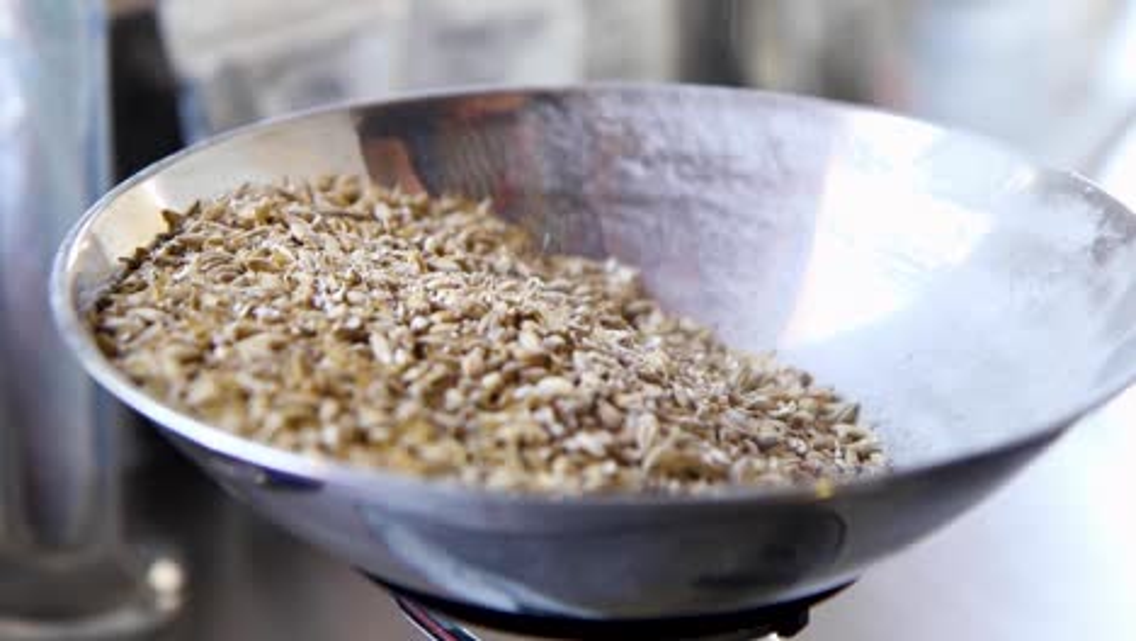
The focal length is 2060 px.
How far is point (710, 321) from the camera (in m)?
0.489
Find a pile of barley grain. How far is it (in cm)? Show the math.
Pixel: (455, 353)
Edge pixels: (120, 280), (877, 447)
Size in pixels = sqrt((877 - 120)^2 + (447 - 280)^2) = 775 px
True size ≈ 15.5 cm
Distance = focal length * true size / size in pixels = 2060 * 15.5 / 775 = 41.2 cm
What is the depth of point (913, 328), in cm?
45.7
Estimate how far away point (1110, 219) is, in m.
0.429
